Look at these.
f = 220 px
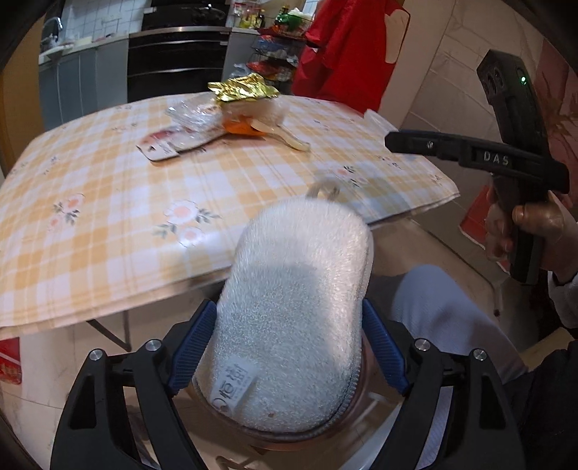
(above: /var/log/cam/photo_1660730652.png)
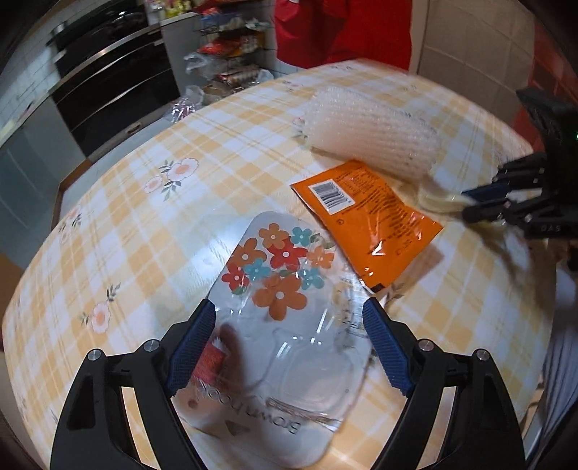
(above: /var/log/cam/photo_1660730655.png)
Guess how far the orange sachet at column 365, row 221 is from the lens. 0.159 m
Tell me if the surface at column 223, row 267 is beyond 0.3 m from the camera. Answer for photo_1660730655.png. no
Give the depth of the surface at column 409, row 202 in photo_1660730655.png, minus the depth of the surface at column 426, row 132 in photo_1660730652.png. 0.047 m
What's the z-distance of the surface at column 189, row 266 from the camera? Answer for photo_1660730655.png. 0.157 m
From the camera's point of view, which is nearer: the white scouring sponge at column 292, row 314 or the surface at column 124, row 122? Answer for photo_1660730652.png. the white scouring sponge at column 292, row 314
